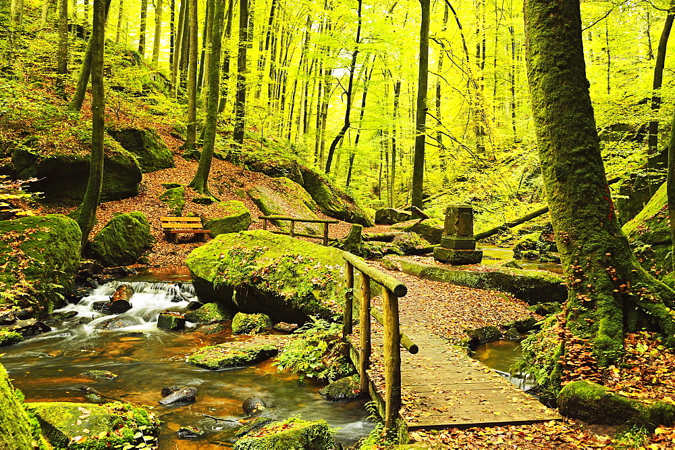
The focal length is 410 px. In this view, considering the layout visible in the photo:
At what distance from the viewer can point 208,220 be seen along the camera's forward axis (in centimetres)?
1545

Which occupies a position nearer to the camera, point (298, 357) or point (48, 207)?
point (298, 357)

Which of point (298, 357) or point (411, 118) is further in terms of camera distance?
point (411, 118)

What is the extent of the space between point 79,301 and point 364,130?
21.6 m

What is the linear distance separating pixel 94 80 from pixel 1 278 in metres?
5.76

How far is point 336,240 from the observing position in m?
13.6

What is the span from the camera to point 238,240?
34.8ft

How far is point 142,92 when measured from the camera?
65.5 ft

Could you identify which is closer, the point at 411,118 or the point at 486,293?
the point at 486,293

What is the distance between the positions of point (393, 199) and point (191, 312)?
23865mm

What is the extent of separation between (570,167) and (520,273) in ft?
16.6

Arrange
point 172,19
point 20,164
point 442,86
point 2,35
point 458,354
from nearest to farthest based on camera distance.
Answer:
point 458,354 < point 20,164 < point 2,35 < point 172,19 < point 442,86

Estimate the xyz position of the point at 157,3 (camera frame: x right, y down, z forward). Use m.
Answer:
(-9.98, -12.30, 22.97)

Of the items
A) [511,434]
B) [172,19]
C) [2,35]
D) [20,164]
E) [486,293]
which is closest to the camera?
[511,434]

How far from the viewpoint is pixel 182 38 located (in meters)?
23.7

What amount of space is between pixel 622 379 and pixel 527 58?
413cm

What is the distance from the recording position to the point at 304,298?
8.52 meters

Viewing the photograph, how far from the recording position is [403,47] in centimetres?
2125

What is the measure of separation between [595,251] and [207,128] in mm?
14883

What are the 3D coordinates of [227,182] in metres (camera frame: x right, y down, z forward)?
(-5.18, -2.02, 19.55)

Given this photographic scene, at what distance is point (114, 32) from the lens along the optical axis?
2783cm

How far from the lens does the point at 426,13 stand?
17.7 m

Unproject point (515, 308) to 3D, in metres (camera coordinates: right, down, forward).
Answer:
(3.85, 1.80, 8.95)
